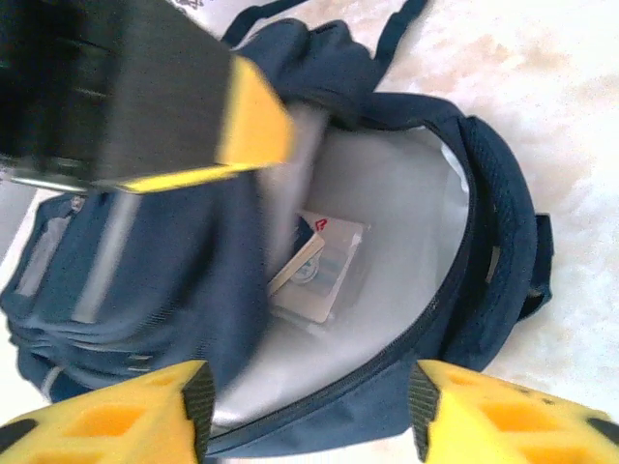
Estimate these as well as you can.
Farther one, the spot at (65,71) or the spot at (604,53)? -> spot at (604,53)
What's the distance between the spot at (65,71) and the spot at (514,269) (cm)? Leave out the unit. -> 19.7
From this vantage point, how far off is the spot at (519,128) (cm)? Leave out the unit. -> 27.9
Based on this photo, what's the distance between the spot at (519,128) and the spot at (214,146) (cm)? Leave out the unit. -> 25.1
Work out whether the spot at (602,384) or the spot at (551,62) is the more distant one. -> spot at (551,62)
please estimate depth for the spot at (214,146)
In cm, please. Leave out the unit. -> 11.9
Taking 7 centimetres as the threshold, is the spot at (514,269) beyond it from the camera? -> yes
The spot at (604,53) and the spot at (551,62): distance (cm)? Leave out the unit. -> 3.2
